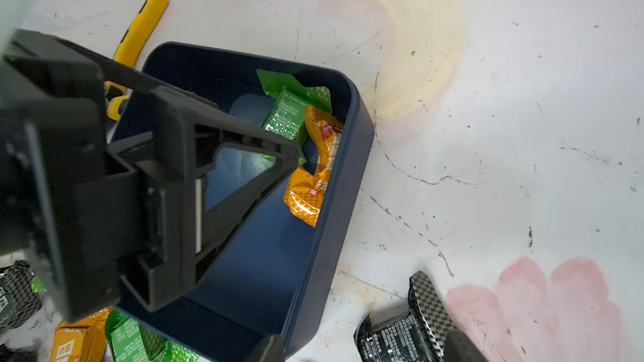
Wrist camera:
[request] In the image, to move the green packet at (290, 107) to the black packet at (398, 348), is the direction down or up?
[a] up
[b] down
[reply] b
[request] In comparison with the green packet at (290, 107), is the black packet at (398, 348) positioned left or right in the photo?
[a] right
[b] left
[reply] a
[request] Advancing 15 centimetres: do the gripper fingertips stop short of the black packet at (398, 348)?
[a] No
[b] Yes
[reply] a
